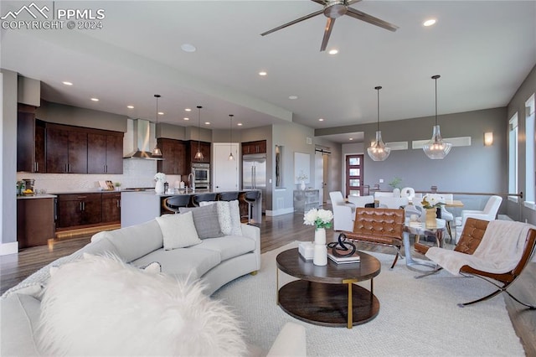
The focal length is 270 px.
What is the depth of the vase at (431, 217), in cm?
354.1
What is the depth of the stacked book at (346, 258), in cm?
244.5
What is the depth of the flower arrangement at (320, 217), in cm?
249.0
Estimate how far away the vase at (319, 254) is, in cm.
239.5
